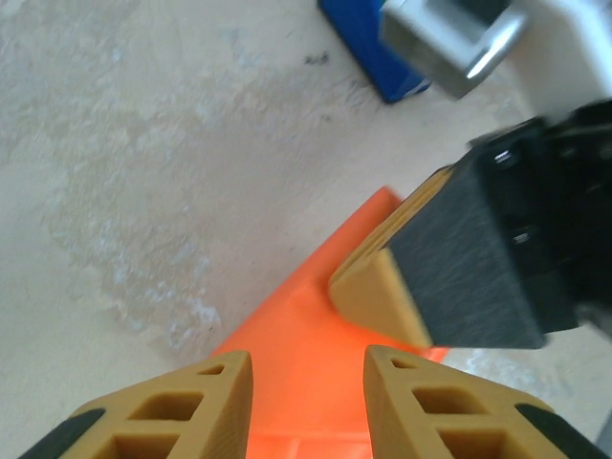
### How far does the TCP still need to travel forward to reach the level of the paper seen at (x=316, y=316)? Report lengths in centimetres.
5.1

### How far is the paper seen at (x=316, y=316) displaced sideways from the gripper fingers? Report lengths in centimetres.
right 0.4

